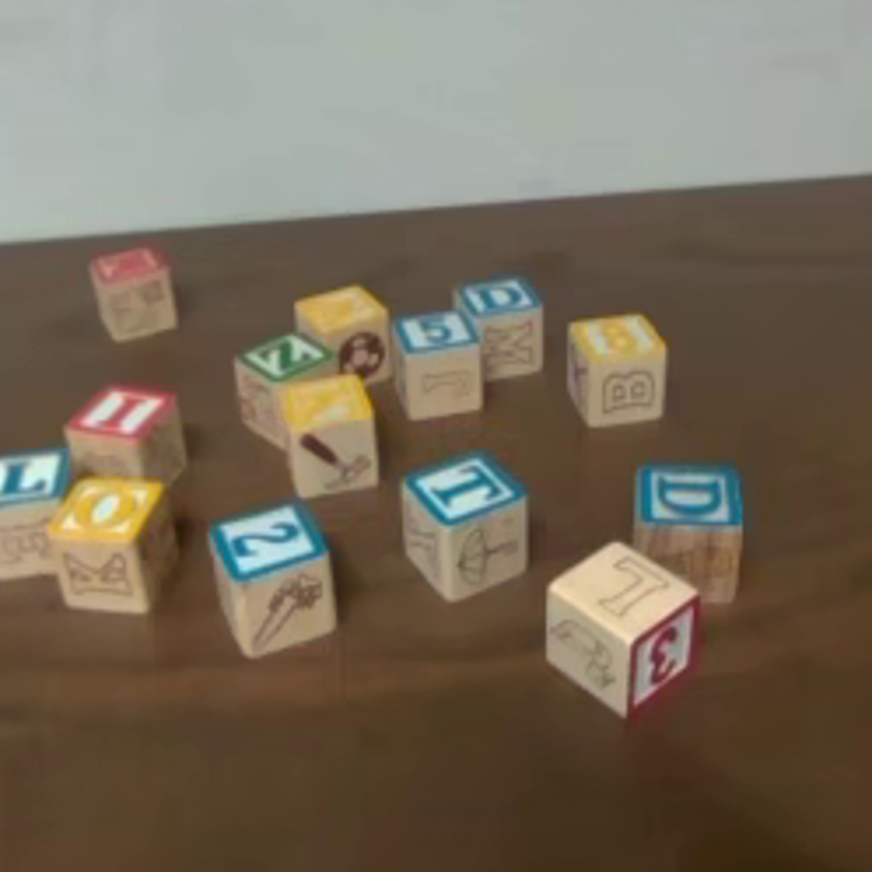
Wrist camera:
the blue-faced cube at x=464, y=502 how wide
4.0 centimeters
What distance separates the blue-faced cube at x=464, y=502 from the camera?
34.8 centimeters
